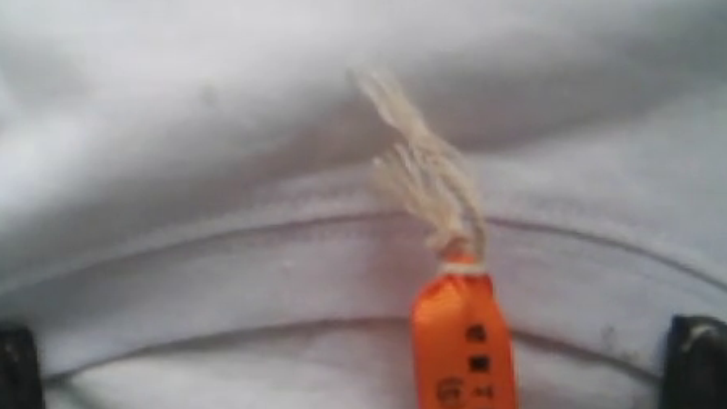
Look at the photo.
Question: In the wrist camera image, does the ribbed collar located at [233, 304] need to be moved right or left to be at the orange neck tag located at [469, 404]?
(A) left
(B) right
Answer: B

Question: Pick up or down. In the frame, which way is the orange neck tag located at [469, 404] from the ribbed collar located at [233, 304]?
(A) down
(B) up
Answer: A

